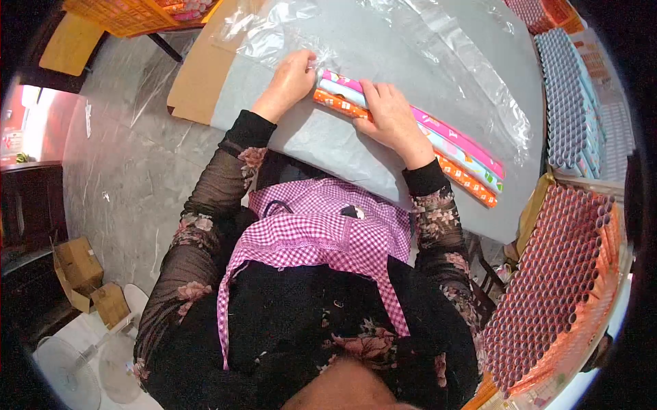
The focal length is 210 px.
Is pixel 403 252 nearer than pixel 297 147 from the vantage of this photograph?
No

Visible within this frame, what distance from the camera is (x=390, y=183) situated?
384mm

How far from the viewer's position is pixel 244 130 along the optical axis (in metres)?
0.296

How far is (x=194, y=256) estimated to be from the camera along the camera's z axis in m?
0.212

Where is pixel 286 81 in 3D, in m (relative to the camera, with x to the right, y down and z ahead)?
(-0.049, -0.183, 0.275)

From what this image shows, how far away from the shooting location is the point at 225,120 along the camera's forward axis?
356 mm

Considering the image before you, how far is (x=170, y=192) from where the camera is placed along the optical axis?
2.767 ft

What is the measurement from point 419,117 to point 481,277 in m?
1.098

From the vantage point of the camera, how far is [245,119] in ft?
0.960

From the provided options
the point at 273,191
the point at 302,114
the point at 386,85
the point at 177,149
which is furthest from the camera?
the point at 177,149

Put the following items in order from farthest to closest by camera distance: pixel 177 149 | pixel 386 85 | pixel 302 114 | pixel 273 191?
pixel 177 149 → pixel 273 191 → pixel 302 114 → pixel 386 85

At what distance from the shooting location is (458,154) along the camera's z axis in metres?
0.345

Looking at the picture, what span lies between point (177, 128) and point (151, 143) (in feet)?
0.642

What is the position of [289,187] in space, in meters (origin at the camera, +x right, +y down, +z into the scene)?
(-0.059, -0.031, 0.415)

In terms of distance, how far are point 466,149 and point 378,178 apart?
0.202 meters

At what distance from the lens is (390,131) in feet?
0.962

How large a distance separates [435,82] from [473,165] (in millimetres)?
193

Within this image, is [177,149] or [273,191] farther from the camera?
[177,149]

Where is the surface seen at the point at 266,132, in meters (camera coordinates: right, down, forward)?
(-0.084, -0.115, 0.320)

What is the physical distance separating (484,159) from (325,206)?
0.360 meters

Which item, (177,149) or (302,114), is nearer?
(302,114)

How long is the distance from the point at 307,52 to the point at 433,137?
0.880 feet

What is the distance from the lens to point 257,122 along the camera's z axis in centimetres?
30.5
